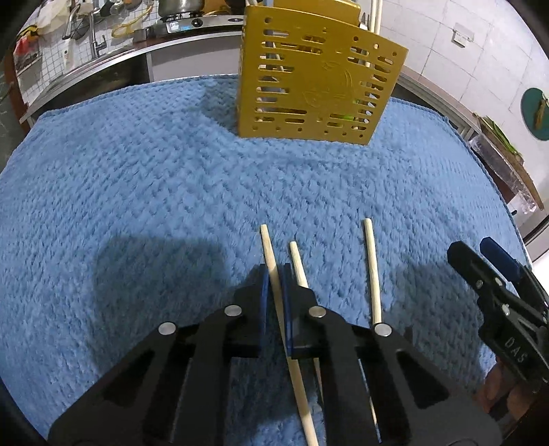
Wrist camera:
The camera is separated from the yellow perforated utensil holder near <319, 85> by 16 centimeters.
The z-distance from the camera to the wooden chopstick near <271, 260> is 13 centimeters.
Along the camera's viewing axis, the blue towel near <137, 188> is 15 centimeters out.
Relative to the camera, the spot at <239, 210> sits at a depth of 15 centimeters.
